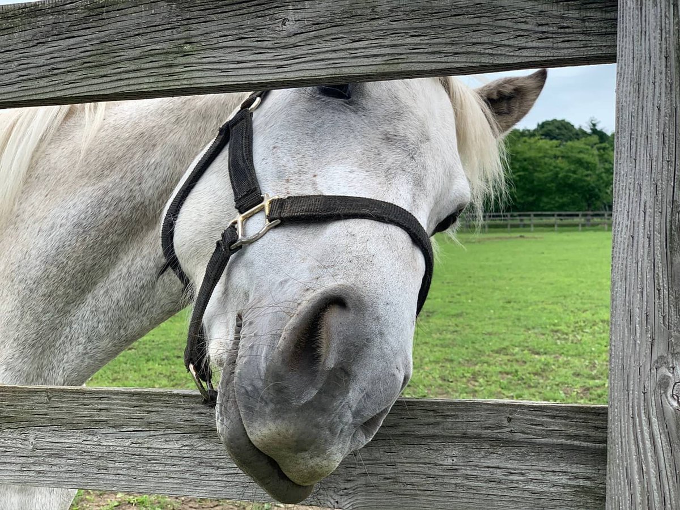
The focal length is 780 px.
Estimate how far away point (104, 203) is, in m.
0.956
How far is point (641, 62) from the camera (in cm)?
62.3
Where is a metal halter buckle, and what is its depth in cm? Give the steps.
Location: (249, 214)
Opposite edges: (230, 249), (276, 196)
Size in pixels = √((276 - 230)² + (249 - 196)²) = 70 px
True size ≈ 6.7 cm
Distance = focal length × true size / size in pixels = 780 × 6.7 / 70 = 74.7 cm
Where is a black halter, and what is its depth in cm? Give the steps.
Location: (272, 219)
Opposite edges: (166, 265), (452, 216)
Size in pixels = √((452 - 166)² + (265 - 216)²) = 290 px
True size ≈ 28.2 cm
Distance = focal length × true size / size in pixels = 780 × 28.2 / 290 = 75.8 cm
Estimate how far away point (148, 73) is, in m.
0.707
